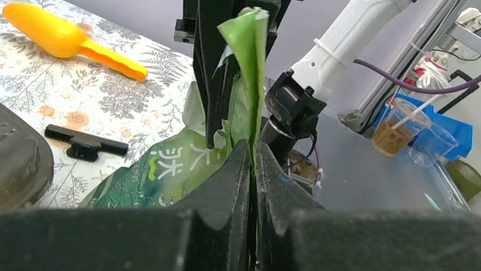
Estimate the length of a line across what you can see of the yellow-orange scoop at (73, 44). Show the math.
True size ≈ 4.9 cm
Opposite edges: (67, 57), (81, 29)
Apparent size = sqrt((81 - 67)^2 + (57 - 29)^2) = 31 px
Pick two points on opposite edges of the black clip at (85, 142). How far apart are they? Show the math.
True size ≈ 3.2 cm
Opposite edges: (81, 158), (88, 133)
Apparent size = sqrt((88 - 81)^2 + (158 - 133)^2) = 26 px
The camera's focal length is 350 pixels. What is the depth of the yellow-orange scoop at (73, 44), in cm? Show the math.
Distance = focal length * true size / apparent size = 350 * 4.9 / 31 = 55.3 cm
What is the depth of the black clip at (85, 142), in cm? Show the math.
Distance = focal length * true size / apparent size = 350 * 3.2 / 26 = 43.1 cm
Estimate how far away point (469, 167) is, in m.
2.43
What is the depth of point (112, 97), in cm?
54.2
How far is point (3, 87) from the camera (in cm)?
45.6
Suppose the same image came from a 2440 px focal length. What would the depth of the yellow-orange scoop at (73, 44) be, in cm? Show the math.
Distance = focal length * true size / apparent size = 2440 * 4.9 / 31 = 385.7 cm
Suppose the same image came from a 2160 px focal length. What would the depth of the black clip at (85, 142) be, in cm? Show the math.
Distance = focal length * true size / apparent size = 2160 * 3.2 / 26 = 265.8 cm
